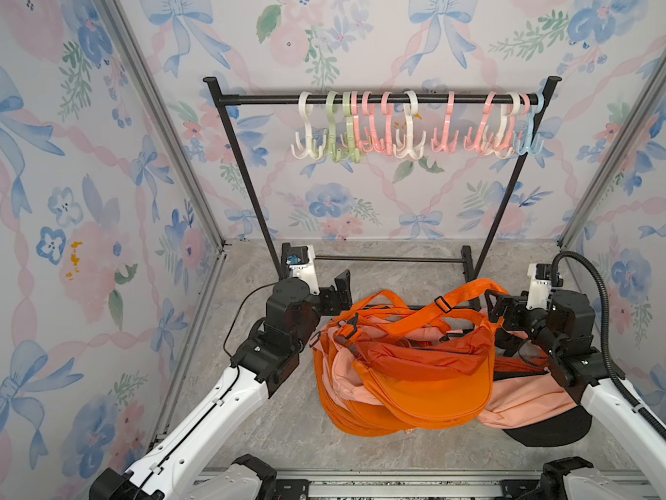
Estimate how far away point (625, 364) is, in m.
0.99
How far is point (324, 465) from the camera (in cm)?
80.4
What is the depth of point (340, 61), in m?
0.84
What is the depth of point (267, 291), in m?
1.11
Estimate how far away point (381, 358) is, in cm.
73.8
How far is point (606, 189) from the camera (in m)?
1.06
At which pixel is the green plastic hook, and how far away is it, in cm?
(332, 99), 66.5 cm
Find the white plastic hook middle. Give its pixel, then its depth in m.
(410, 101), 0.666 m
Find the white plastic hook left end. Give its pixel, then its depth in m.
(313, 148), 0.735 m
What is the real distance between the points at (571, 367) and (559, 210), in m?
0.77
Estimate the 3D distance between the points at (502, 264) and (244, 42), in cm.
93.7
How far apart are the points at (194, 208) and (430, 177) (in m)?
0.73
